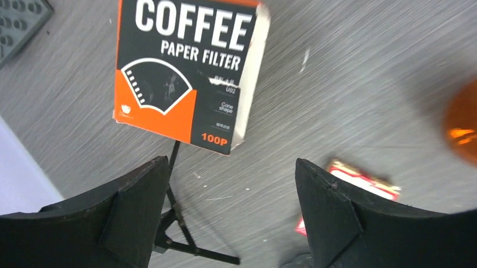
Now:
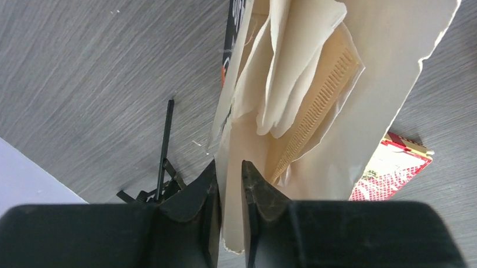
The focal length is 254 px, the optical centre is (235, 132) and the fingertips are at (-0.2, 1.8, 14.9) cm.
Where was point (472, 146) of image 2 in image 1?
[435, 187]
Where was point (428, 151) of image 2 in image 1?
[394, 186]
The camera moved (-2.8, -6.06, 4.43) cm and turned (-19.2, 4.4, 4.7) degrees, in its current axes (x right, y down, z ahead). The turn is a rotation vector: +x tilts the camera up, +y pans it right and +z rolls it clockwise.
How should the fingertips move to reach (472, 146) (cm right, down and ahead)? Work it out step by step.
Same point in image 1: (435, 187)
Lens distortion: small
Corrected for the turn = (435, 187) rotated by (19.2, -4.4, -4.7) degrees = (404, 85)
Disparity in x = 404 − 472 = -68 px
Pixels from centre = 404 − 235 = 169 px
Depth = (focal length × move right − pixels from centre × move ahead) ÷ disparity = (254 × (-2.8) − 169 × 4.43) ÷ (-68) = (-711.2 − 748.67) ÷ (-68) = -1459.87 ÷ (-68) = 21.5 cm
Right of the camera ≈ 20.4 cm
Down from the camera ≈ 1.2 cm
From the fingertips = (right, down, depth) − fingertips = (20.4, 1.2, 21.5) − (-0.2, 1.8, 14.9) = (20.6, -0.6, 6.6) cm
Would closing now pinch that exact spot? no
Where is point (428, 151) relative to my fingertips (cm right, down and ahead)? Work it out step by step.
Same point in image 1: (394, 186)
Lens distortion: small
Corrected for the turn = (394, 186) rotated by (19.2, -4.4, -4.7) degrees = (367, 88)
Disparity in y = 88 − 151 = -63 px
Pixels from centre = 88 − 132 = -44 px
Depth = (focal length × move down − pixels from centre × move ahead) ÷ disparity = (254 × (-6.06) − (-44) × 4.43) ÷ (-63) = (-1539.24 − (-194.92)) ÷ (-63) = -1344.32 ÷ (-63) = 21.3 cm
Right of the camera ≈ 16.5 cm
Down from the camera ≈ 1.6 cm
From the fingertips = (right, down, depth) − fingertips = (16.5, 1.6, 21.3) − (-0.2, 1.8, 14.9) = (16.7, -0.2, 6.4) cm
Would closing now pinch that exact spot? no
